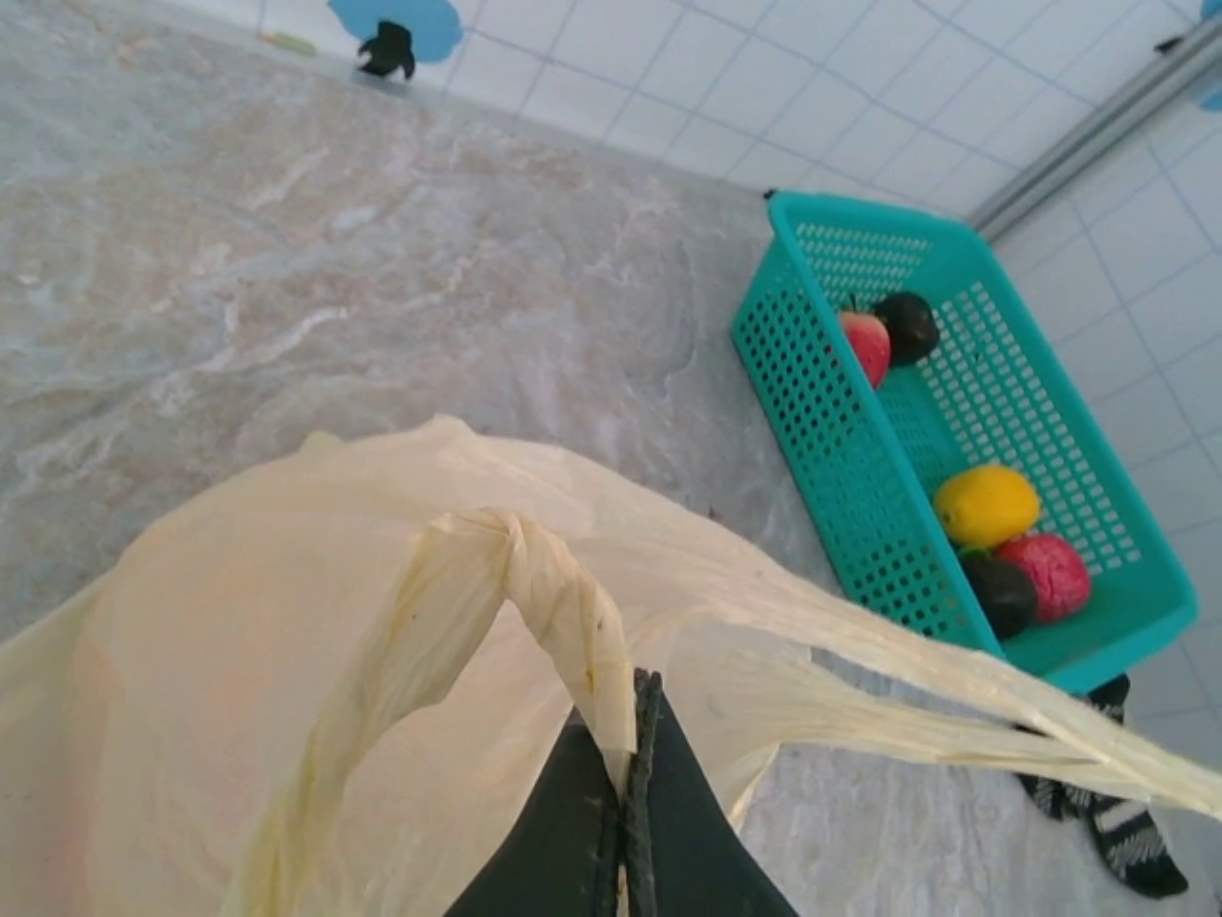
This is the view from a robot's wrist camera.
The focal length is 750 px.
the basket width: 352 millimeters.
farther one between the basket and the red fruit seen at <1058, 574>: The basket.
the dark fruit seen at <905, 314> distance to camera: 611 millimeters.
